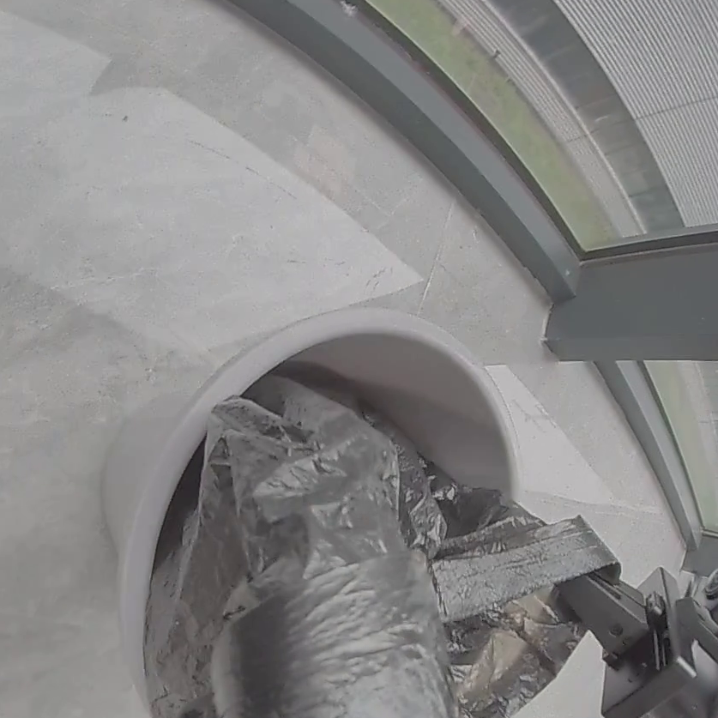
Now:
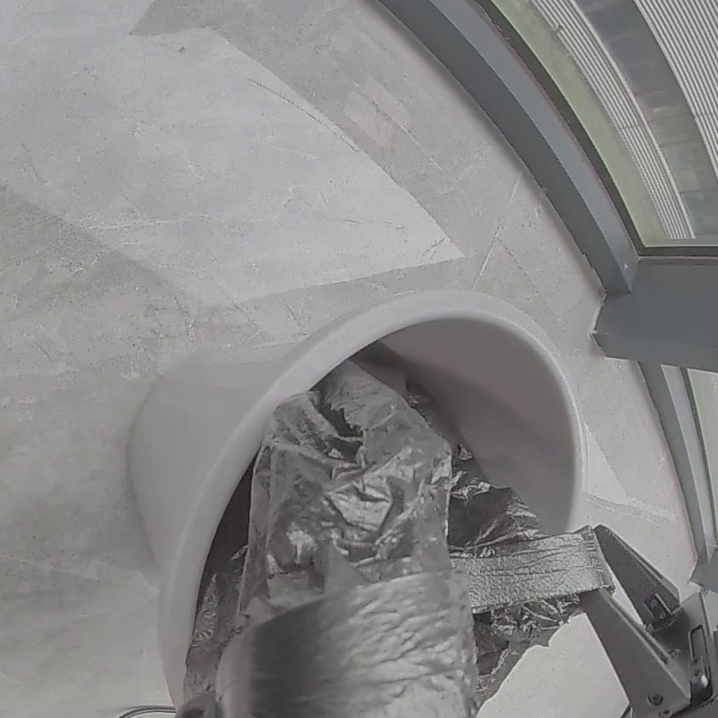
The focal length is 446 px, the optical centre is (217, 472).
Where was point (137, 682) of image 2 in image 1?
[128, 716]
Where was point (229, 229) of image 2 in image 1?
[180, 279]
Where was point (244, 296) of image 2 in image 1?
[199, 339]
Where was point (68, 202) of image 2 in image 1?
[31, 266]
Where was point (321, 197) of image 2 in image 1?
[263, 242]
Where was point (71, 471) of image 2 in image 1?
[49, 513]
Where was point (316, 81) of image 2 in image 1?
[251, 135]
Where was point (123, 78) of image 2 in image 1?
[74, 148]
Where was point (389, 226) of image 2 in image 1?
[330, 262]
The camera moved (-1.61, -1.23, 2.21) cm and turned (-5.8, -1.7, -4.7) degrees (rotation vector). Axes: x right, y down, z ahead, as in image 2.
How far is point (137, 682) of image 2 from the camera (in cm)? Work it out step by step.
In image 1: (128, 716)
Lens distortion: too large to triangulate
Depth ≈ 41.6 cm
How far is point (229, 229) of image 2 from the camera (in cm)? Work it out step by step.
In image 1: (180, 279)
Lens distortion: too large to triangulate
Depth ≈ 32.3 cm
